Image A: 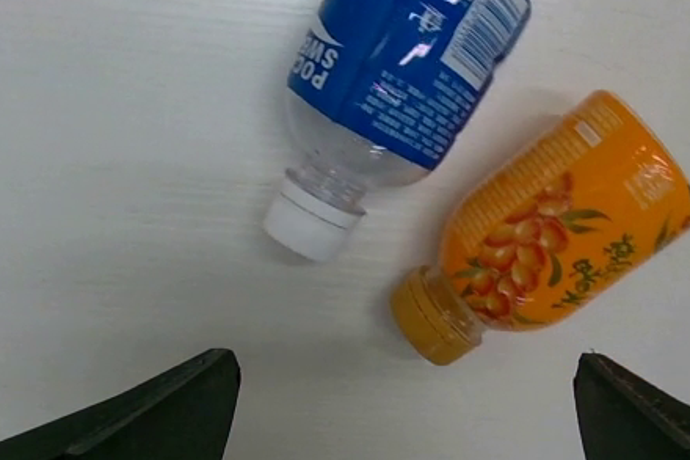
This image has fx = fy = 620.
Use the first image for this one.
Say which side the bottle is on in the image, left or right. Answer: Right.
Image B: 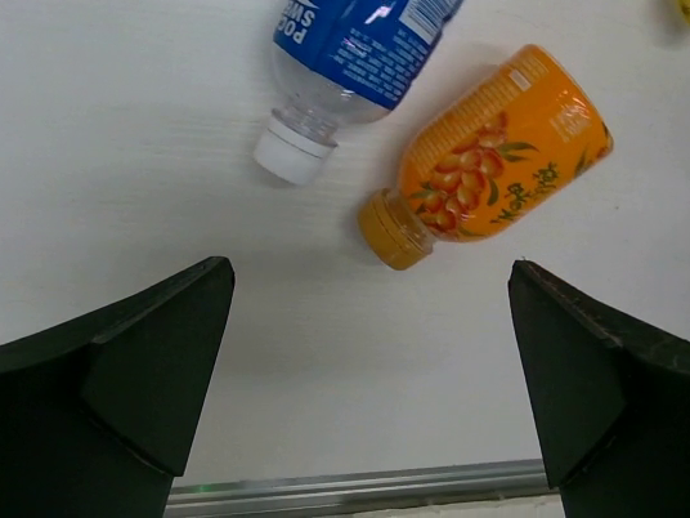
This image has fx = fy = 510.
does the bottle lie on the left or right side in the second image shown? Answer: Right.
